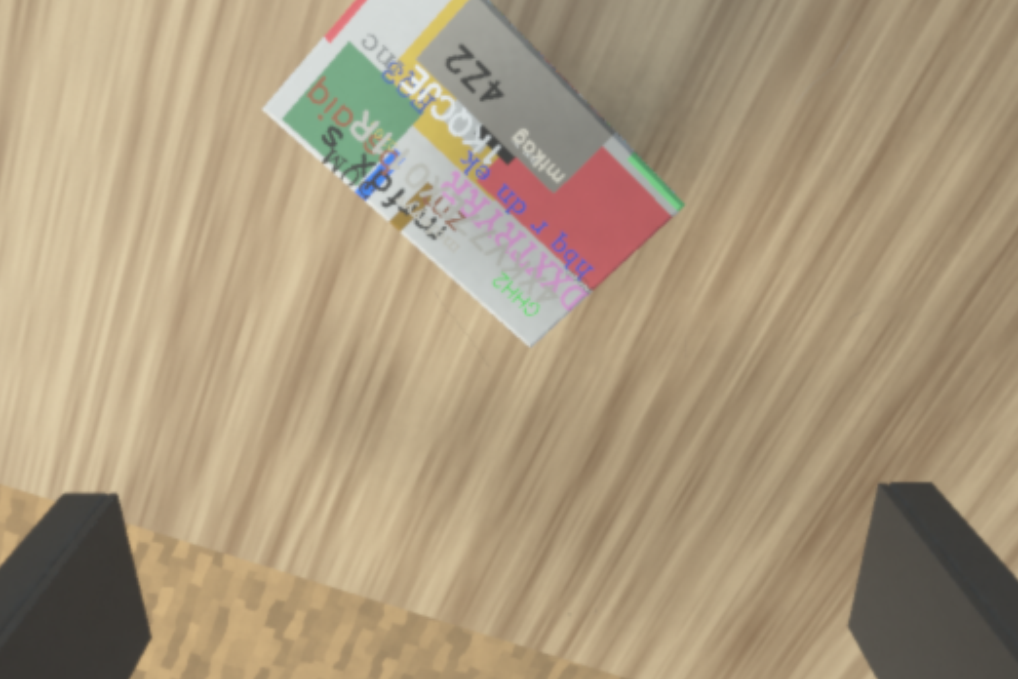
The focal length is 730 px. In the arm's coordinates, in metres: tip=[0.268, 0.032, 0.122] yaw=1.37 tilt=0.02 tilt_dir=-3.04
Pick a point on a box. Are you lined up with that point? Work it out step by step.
Box: at (472, 143)
Where the gripper would land: (501, 258)
Error right in the picture: about -0.005 m
Error up in the picture: about 0.044 m
Picture right, in the arm's axes = (cos(yaw), sin(yaw)) = (cos(1.37), sin(1.37)) = (0.199, 0.980)
Picture up, in the arm's axes = (-sin(yaw), cos(yaw)) = (-0.980, 0.199)
Move = error right * picture right + error up * picture up = -0.005 * (0.199, 0.980) + 0.044 * (-0.980, 0.199) = (-0.044, 0.004) m
New position = tip + move = (0.268, 0.032) + (-0.044, 0.004) = (0.224, 0.036) m
Distance to move = sqrt((-0.044)^2 + 0.004^2) = 0.044 m
Lined up (within 0.02 m)? 0.044 >= 0.02, so no
